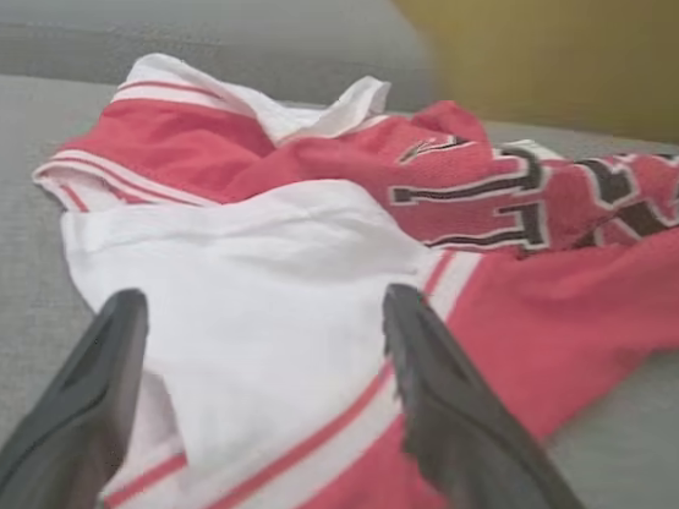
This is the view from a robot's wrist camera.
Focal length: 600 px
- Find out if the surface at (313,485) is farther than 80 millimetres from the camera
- Yep
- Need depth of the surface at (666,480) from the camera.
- That's 220 millimetres.
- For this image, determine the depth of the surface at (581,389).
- Estimated at 223 millimetres.
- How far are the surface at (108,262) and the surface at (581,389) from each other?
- Best guess: 171 millimetres.
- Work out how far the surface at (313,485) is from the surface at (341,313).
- Looks like 69 millimetres.
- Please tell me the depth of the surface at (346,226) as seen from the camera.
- That's 224 millimetres.
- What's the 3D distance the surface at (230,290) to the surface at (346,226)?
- 51 millimetres or so.
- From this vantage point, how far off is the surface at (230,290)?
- The surface at (230,290) sits about 199 millimetres away.
